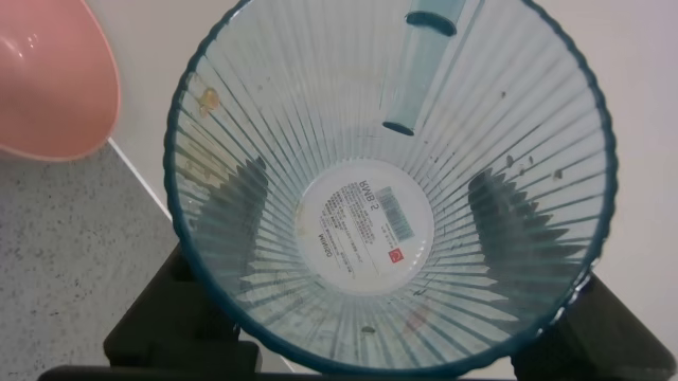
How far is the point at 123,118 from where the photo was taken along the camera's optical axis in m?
0.354

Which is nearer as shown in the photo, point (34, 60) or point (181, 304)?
point (181, 304)

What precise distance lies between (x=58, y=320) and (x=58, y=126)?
0.159m

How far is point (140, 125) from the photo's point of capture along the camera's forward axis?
14.23 inches

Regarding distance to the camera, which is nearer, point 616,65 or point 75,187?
point 616,65

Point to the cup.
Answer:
(364, 229)

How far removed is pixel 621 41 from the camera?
0.279 metres

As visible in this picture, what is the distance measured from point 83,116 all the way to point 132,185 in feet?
0.444

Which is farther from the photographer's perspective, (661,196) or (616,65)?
(661,196)

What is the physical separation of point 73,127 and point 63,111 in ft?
0.069

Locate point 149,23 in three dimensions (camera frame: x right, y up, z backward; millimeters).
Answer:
(-165, 151, -301)

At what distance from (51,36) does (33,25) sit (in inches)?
0.51

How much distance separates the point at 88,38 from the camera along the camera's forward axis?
0.280 meters

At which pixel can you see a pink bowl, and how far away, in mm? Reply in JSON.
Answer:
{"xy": [48, 86], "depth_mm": 276}

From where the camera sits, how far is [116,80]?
0.285 m

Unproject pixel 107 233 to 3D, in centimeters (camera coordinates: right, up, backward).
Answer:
(-23.3, -4.0, -34.7)

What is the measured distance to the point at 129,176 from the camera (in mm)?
390

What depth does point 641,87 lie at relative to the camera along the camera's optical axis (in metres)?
0.296

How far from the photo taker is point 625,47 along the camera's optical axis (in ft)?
0.920
